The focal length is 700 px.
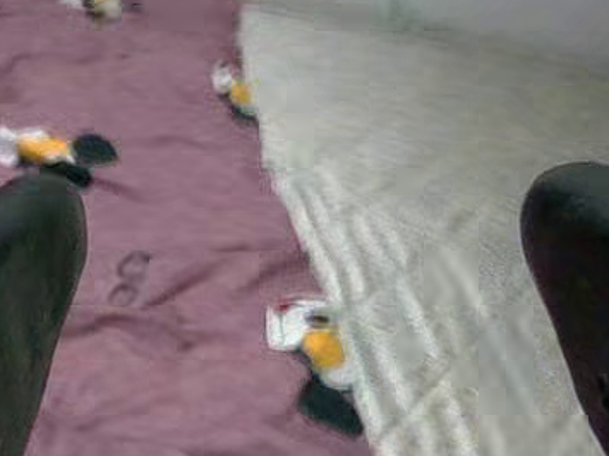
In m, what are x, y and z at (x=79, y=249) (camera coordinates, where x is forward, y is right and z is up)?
(0.103, -0.033, -0.003)

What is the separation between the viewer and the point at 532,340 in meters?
0.632

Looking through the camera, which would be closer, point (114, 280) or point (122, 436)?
point (122, 436)

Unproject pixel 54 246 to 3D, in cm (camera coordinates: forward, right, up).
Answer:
(8.9, -3.2, -0.2)

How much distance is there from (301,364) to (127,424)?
13.0cm

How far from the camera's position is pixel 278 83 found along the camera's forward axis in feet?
3.270

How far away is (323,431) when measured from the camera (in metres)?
0.456

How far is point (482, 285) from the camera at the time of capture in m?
0.687

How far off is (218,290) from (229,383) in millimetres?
94

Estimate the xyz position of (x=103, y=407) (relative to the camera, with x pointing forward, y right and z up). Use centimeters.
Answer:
(41.8, -11.9, -10.6)

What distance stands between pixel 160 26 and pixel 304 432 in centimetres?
71.3

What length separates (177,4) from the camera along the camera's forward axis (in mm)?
1051

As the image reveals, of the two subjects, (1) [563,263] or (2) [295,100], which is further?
(2) [295,100]

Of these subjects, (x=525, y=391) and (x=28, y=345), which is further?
(x=525, y=391)

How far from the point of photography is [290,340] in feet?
1.662

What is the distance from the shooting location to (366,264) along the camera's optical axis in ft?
2.174

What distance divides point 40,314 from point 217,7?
3.493 ft

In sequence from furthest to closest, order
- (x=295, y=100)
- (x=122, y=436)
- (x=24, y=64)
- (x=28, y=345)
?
(x=295, y=100) → (x=24, y=64) → (x=122, y=436) → (x=28, y=345)

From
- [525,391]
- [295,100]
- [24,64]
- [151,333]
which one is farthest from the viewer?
[295,100]

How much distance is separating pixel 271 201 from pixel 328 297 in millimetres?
114

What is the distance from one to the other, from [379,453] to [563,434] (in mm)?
153

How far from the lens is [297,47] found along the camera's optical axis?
1160 mm

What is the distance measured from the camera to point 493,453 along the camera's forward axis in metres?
0.508
